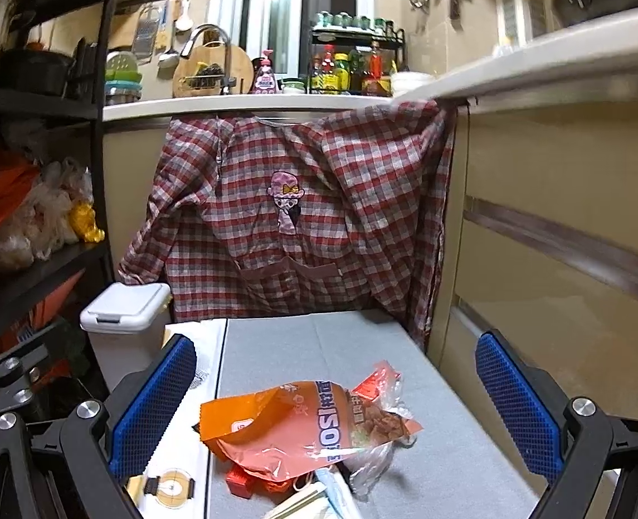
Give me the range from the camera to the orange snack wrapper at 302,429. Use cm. About 36.4 cm
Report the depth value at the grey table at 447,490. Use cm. About 33.1 cm
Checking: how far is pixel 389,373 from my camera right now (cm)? About 45.6 cm
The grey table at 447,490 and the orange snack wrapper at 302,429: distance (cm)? About 19.9 cm
